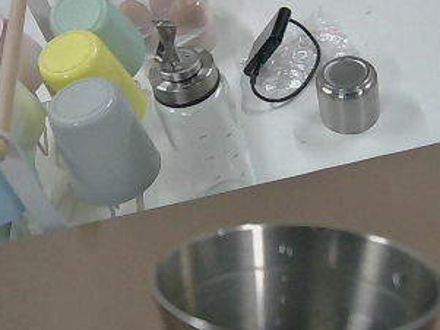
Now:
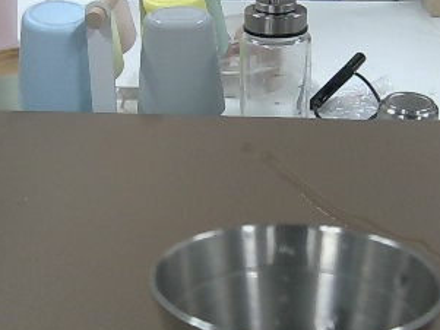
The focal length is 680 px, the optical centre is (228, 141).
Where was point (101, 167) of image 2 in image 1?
[58, 328]
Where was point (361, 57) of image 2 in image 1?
[287, 11]
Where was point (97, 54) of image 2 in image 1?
[12, 171]
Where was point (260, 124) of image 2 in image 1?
[200, 211]
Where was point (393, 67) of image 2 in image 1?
out of view
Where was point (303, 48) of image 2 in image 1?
[222, 97]
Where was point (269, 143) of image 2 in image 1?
hidden
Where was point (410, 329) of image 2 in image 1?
on the gripper
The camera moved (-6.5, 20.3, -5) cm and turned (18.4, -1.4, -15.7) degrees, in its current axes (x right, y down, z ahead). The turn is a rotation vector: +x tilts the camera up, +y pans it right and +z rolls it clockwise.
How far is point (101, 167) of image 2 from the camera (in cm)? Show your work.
Match in image 1: (58, 328)
Lens distortion: small
Corrected for the turn = (58, 328) rotated by (-18.4, 1.4, 15.7) degrees = (-30, 527)
Shift in y = 527 - 167 = 360 px
Pixels from centre = 527 - 141 = 386 px
Depth = (focal length × move down - pixels from centre × move ahead) / shift = (680 × 20.3 - 386 × (-5)) / 360 = (13804 - (-1930)) / 360 = 15734 / 360 = 43.7 cm
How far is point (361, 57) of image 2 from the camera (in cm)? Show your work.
Match in image 1: (287, 11)
Lens distortion: small
Corrected for the turn = (287, 11) rotated by (-18.4, 1.4, 15.7) degrees = (306, 252)
Shift in y = 252 - 57 = 195 px
Pixels from centre = 252 - 141 = 111 px
Depth = (focal length × move down - pixels from centre × move ahead) / shift = (680 × 20.3 - 111 × (-5)) / 195 = (13804 - (-555)) / 195 = 14359 / 195 = 73.6 cm
